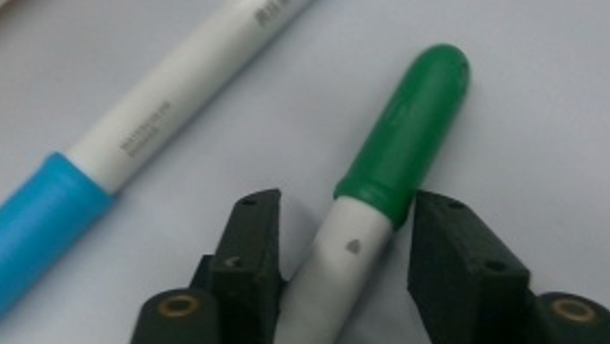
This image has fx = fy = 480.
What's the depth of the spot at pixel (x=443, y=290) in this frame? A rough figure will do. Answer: 8 cm from the camera.
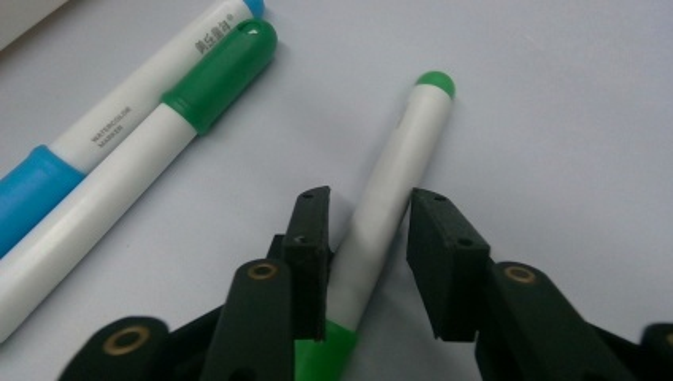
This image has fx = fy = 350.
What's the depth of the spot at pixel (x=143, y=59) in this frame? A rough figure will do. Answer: 13 cm from the camera.
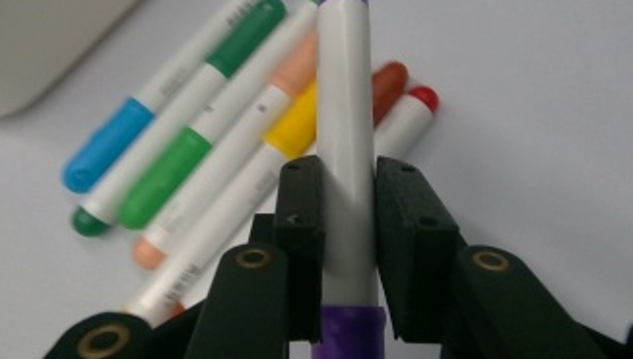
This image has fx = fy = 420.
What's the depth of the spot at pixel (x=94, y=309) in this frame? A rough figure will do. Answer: 17 cm from the camera.
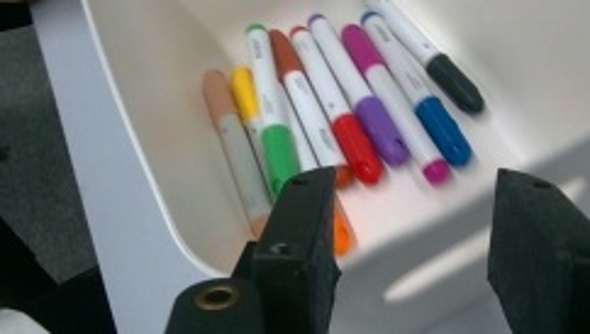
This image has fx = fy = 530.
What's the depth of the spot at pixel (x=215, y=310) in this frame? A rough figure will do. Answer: 7 cm from the camera.
